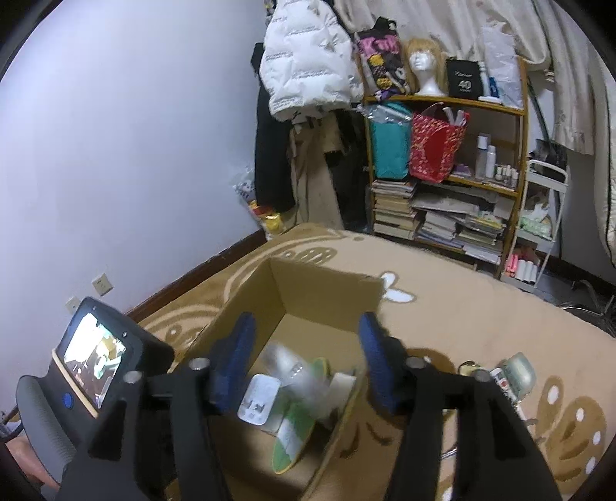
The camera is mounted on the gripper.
the surface at 195,279 camera depth: 119 centimeters
sensor-to-surface at 399,399 distance: 7 centimeters
the surface at 305,64 camera range: 62 centimeters
farther from camera (the surface at 457,361 vs the surface at 251,421): the surface at 457,361
the surface at 454,153/the surface at 142,225 farther from lens: the surface at 142,225
